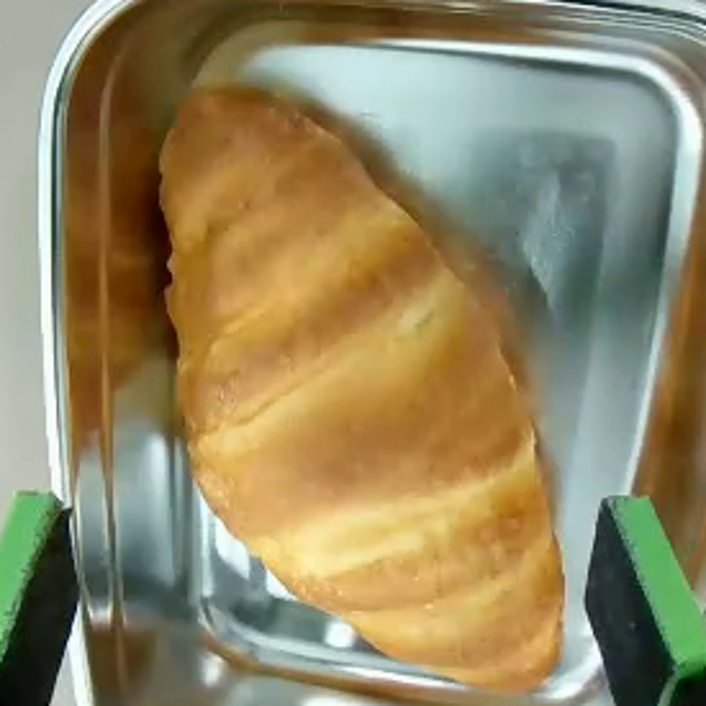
Operator: Between saying the small steel container located at (612, 134) is on the photo's right and saying it is on the photo's left, which is accurate, the second or the first?
Robot: the first
Operator: If the camera turned away from the small steel container located at (612, 134) by mistake, from which edge of the view would the small steel container located at (612, 134) leave, left or right?
Robot: right
